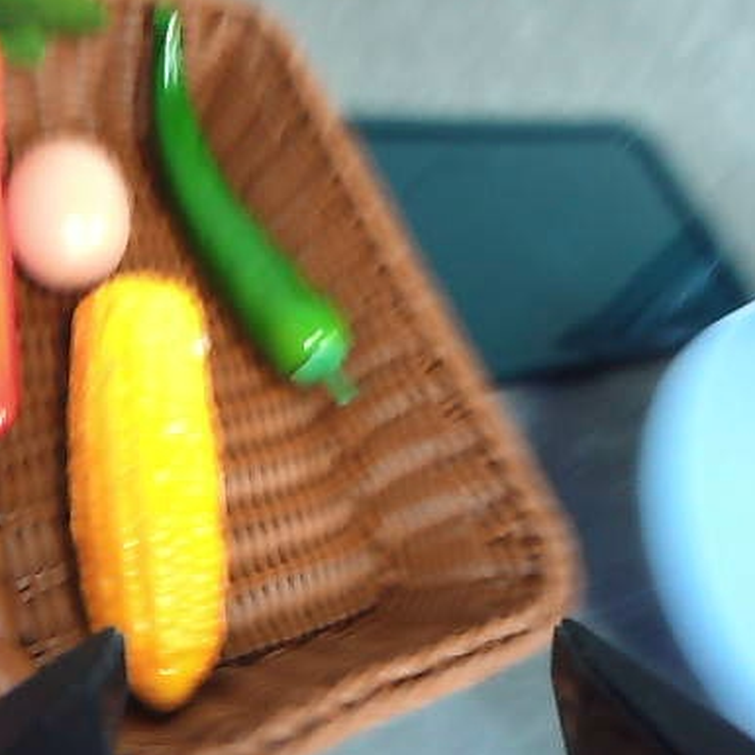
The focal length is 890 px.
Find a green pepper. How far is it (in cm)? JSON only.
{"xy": [295, 324], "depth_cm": 32.3}
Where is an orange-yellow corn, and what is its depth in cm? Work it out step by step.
Position in the image: (146, 477)
Opposite edges: (134, 275), (157, 708)
Span in the image = √((157 − 134)² + (708 − 275)²) = 434 px
Physical span ≈ 13.5 cm
Depth = focal length × physical span / span in the image = 890 × 13.5 / 434 = 27.7 cm
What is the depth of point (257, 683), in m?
0.266
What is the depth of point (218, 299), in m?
0.354
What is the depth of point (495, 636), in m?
0.273
